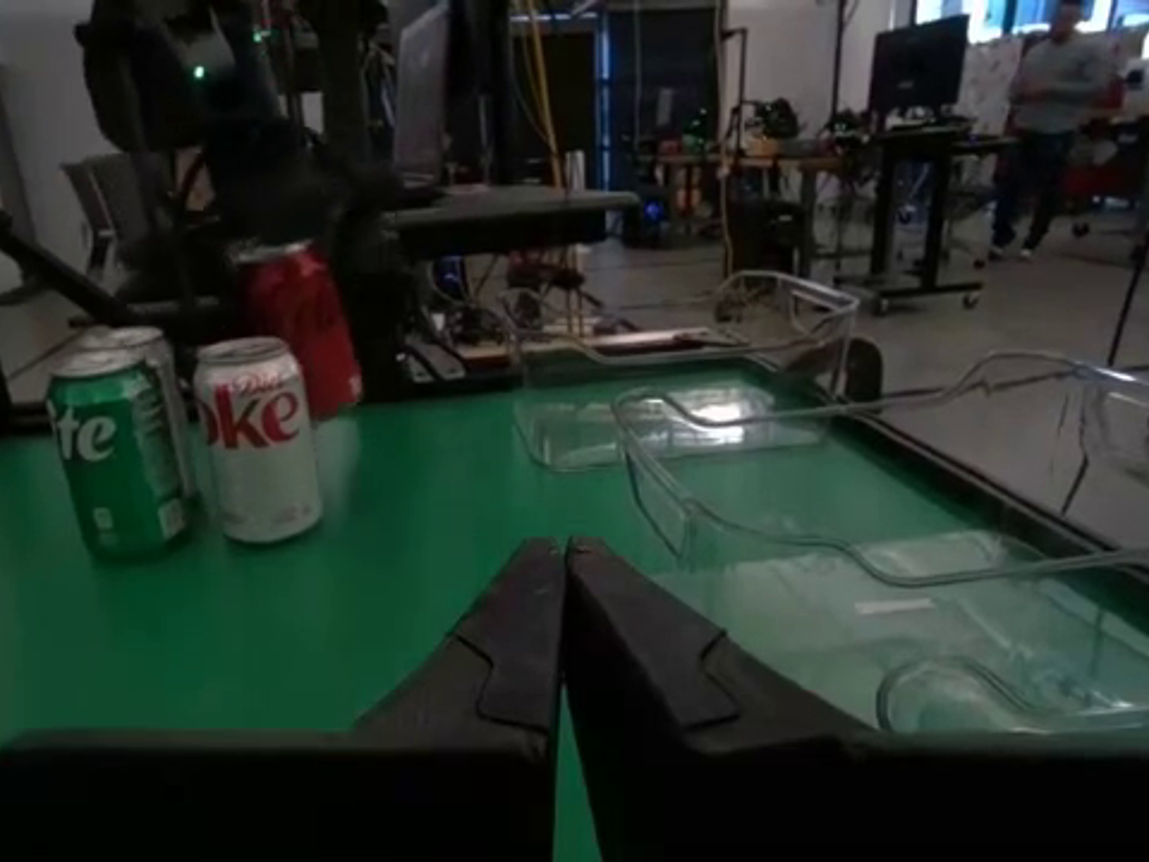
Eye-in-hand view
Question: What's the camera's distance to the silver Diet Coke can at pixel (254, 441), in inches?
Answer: 18.0 in.

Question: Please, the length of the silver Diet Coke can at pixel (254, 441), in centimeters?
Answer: 12.7 cm.

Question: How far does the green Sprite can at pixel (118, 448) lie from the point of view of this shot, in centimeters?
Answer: 45.5 cm.

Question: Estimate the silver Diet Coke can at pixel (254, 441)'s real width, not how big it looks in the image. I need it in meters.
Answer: 0.062 m.

